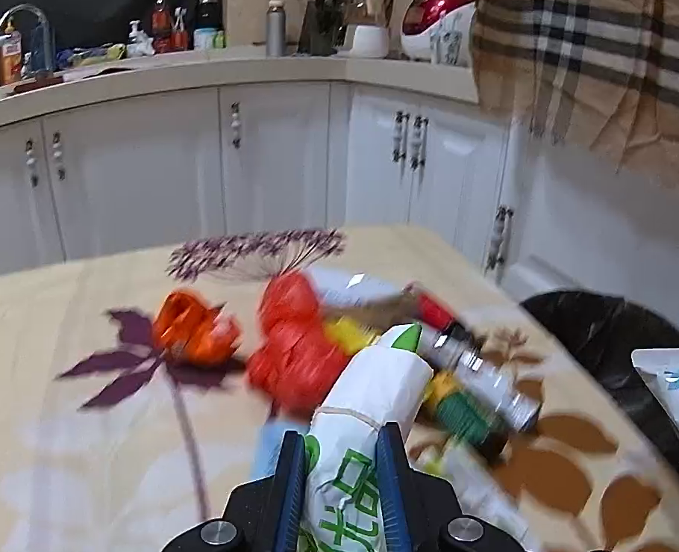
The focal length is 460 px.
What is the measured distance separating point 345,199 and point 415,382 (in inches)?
47.95

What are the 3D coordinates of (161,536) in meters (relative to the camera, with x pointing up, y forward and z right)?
(-0.113, 0.168, -0.080)

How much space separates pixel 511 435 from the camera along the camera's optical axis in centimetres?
23.0

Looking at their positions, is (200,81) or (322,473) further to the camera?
(200,81)

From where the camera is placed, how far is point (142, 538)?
166mm

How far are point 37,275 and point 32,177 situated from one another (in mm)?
720

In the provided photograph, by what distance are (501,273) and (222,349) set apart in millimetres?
652

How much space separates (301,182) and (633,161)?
0.92m

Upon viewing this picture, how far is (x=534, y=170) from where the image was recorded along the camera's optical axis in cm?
68.9

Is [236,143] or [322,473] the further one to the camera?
[236,143]

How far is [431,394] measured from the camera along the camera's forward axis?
23.8 centimetres

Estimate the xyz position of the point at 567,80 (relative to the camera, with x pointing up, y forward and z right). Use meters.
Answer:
(0.275, 0.528, 0.306)

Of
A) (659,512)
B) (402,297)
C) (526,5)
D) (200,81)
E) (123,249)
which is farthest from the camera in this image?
(123,249)

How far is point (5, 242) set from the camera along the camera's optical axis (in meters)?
0.93

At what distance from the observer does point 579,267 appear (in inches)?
25.11

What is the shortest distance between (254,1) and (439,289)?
1526mm

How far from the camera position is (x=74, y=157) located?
0.94 metres

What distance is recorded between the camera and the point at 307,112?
1163 mm

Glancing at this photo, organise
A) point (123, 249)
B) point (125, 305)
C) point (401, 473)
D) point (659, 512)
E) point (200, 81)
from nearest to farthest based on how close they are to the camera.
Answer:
point (401, 473), point (659, 512), point (125, 305), point (200, 81), point (123, 249)

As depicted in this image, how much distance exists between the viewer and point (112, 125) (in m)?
0.95

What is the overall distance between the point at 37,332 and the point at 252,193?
942mm

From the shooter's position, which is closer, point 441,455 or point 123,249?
point 441,455

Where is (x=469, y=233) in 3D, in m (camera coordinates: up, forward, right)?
(0.086, 0.864, 0.252)
